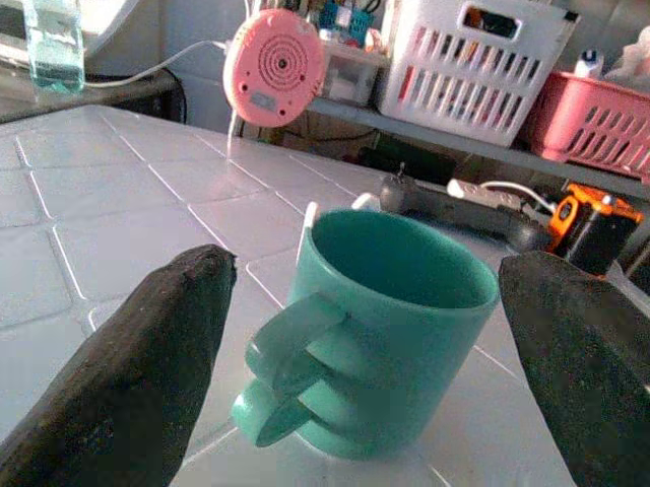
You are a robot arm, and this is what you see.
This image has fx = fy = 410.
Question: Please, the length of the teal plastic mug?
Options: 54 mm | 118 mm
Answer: 118 mm

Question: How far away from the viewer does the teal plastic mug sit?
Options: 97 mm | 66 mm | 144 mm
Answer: 144 mm

